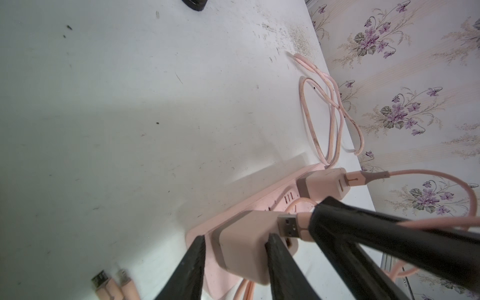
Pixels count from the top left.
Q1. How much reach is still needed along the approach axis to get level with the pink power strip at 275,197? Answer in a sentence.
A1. The along-axis distance from the fingertips to the pink power strip at 275,197 works out to 0.073 m.

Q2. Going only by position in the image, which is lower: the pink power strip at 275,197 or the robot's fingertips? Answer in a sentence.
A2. In the image, the robot's fingertips appear lower than the pink power strip at 275,197.

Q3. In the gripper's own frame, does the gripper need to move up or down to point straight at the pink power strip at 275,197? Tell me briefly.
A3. The gripper should go down.

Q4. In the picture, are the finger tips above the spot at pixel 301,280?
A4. Yes.

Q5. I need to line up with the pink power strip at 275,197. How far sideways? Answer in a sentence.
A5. The side-to-side move that centers the gripper on the pink power strip at 275,197 is 0.040 m to the right.

